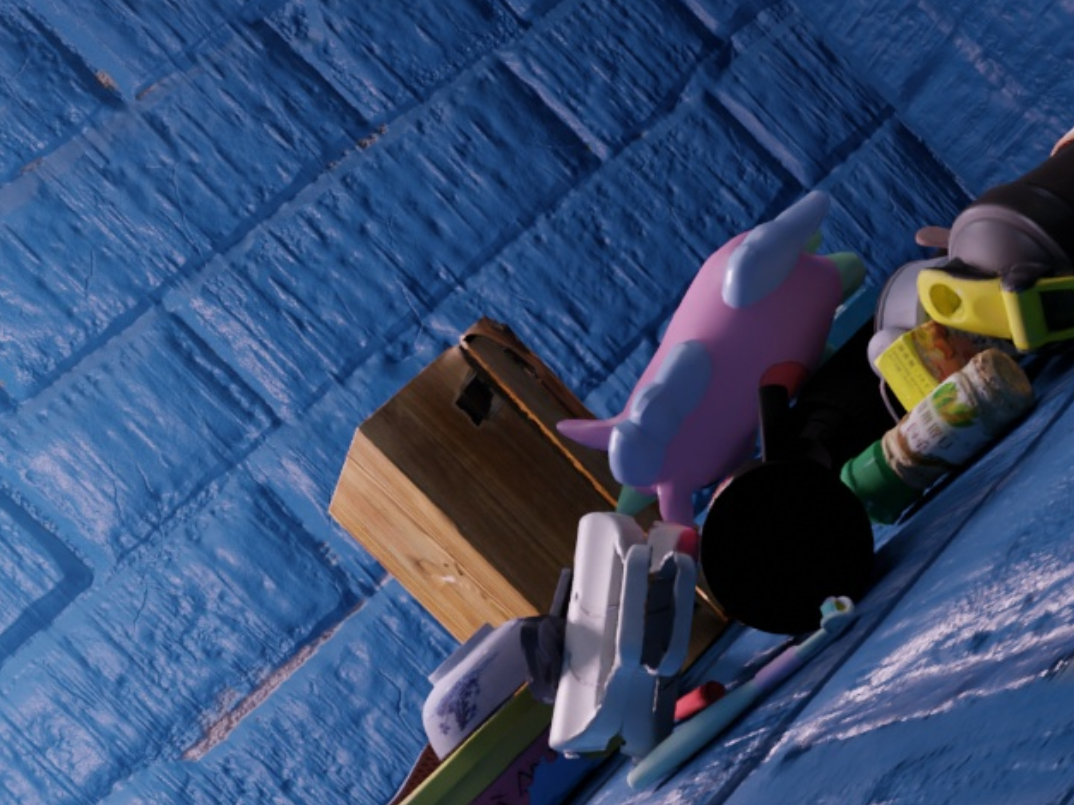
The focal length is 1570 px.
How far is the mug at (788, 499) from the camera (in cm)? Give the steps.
Edges: (780, 389), (780, 634)
Real size: about 12.2 cm
Apparent size = 634 - 389 = 245 px
Distance from the camera = focal length * real size / apparent size = 1570 * 12.2 / 245 = 78.2 cm
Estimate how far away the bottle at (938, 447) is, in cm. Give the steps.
Edges: (860, 500), (1022, 369)
Real size: about 10.9 cm
Apparent size = sqrt((1022 - 860)^2 + (500 - 369)^2) = 208 px
Distance from the camera = focal length * real size / apparent size = 1570 * 10.9 / 208 = 82.3 cm
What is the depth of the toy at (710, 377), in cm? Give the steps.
Edges: (827, 194), (595, 450)
Real size: about 21.6 cm
Apparent size = sqrt((827 - 595)^2 + (450 - 194)^2) = 345 px
Distance from the camera = focal length * real size / apparent size = 1570 * 21.6 / 345 = 98.3 cm
